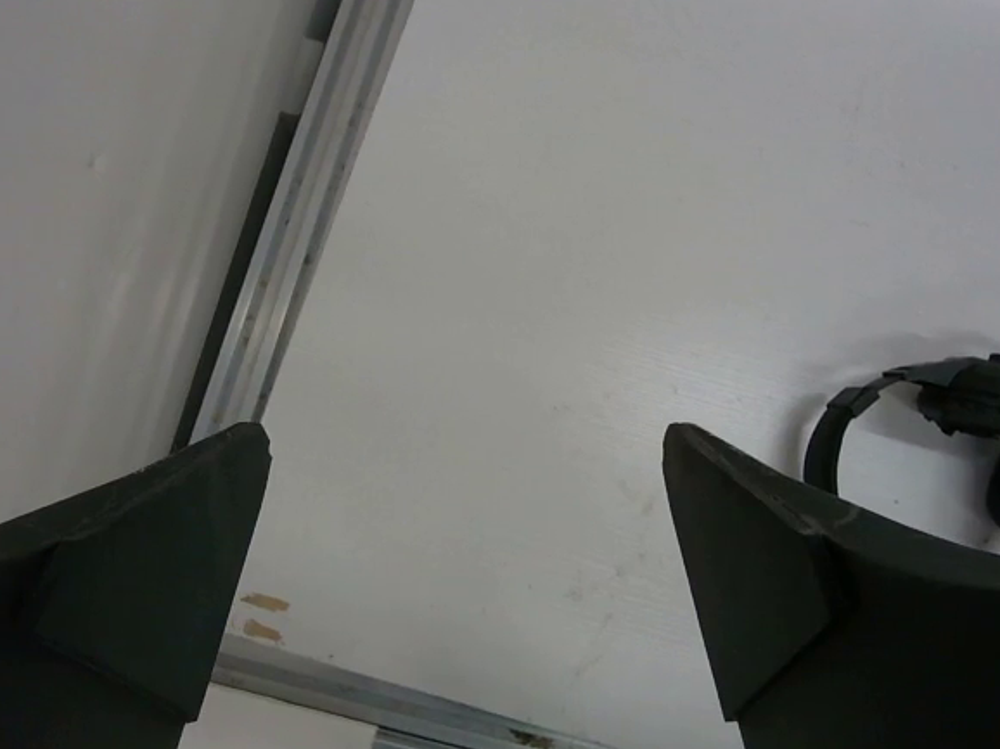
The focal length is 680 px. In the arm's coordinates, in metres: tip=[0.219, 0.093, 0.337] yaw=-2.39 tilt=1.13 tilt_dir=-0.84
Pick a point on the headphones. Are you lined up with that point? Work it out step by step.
Headphones: pixel (987, 398)
Spot straight below the gripper: (472, 499)
Offset right in the image ≈ 0.341 m
Offset up in the image ≈ 0.062 m
Image right, in the arm's axes = (cos(yaw), sin(yaw)) = (cos(-2.39), sin(-2.39)) = (-0.731, -0.683)
Image up, in the arm's axes = (-sin(yaw), cos(yaw)) = (0.683, -0.731)
Move = offset right * image right + offset up * image up = 0.341 * (-0.731, -0.683) + 0.062 * (0.683, -0.731) = (-0.207, -0.278) m
Goal = tip + move = (0.219, 0.093) + (-0.207, -0.278) = (0.012, -0.185) m
Length of the move = sqrt((-0.207)^2 + (-0.278)^2) = 0.347 m
Lined up (within 0.02 m)? 0.347 >= 0.02, so no
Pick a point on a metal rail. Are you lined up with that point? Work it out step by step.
Metal rail: pixel (298, 199)
Spot straight below the gripper: (472, 499)
Offset right in the image ≈ -0.136 m
Offset up in the image ≈ 0.226 m
Image right, in the arm's axes = (cos(yaw), sin(yaw)) = (cos(-2.39), sin(-2.39)) = (-0.731, -0.683)
Image up, in the arm's axes = (-sin(yaw), cos(yaw)) = (0.683, -0.731)
Move = offset right * image right + offset up * image up = -0.136 * (-0.731, -0.683) + 0.226 * (0.683, -0.731) = (0.254, -0.072) m
Goal = tip + move = (0.219, 0.093) + (0.254, -0.072) = (0.473, 0.021) m
Length of the move = sqrt(0.254^2 + (-0.072)^2) = 0.264 m
Lined up (within 0.02 m)? 0.264 >= 0.02, so no
